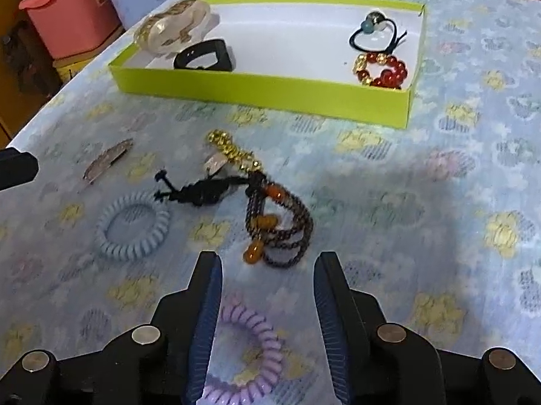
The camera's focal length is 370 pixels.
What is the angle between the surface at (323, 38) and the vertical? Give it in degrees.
89 degrees
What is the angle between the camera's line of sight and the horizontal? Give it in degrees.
51 degrees
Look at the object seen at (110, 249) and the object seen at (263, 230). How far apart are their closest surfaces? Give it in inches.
2 inches
